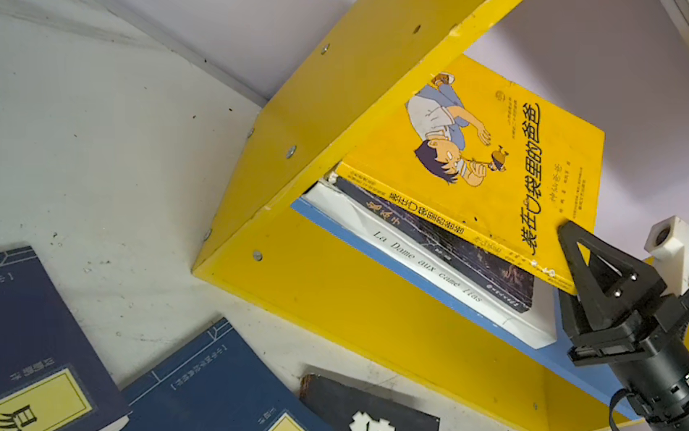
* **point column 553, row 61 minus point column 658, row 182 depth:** -11.0 centimetres
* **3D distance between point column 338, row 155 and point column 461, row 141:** 11.2 centimetres
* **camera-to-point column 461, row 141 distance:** 37.4 centimetres
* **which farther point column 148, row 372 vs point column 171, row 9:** point column 171, row 9
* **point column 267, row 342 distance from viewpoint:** 45.5 centimetres
